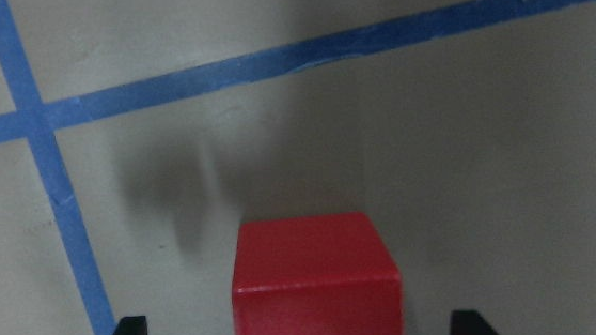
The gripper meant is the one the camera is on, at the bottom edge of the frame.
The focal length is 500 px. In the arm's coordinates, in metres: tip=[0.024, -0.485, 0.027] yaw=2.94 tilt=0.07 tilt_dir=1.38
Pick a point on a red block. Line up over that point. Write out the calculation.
Red block: at (316, 283)
Where the gripper would land: (295, 324)
Error right in the picture: about 0.005 m
Error up in the picture: about 0.021 m
Picture right, in the arm's axes = (cos(yaw), sin(yaw)) = (cos(2.94), sin(2.94)) = (-0.980, 0.200)
Picture up, in the arm's axes = (-sin(yaw), cos(yaw)) = (-0.200, -0.980)
Move = error right * picture right + error up * picture up = 0.005 * (-0.980, 0.200) + 0.021 * (-0.200, -0.980) = (-0.009, -0.020) m
Goal = tip + move = (0.024, -0.485) + (-0.009, -0.020) = (0.015, -0.505) m
Length of the move = sqrt((-0.009)^2 + (-0.020)^2) = 0.022 m
Lined up before moving (within 0.02 m)? 0.022 >= 0.02, so no
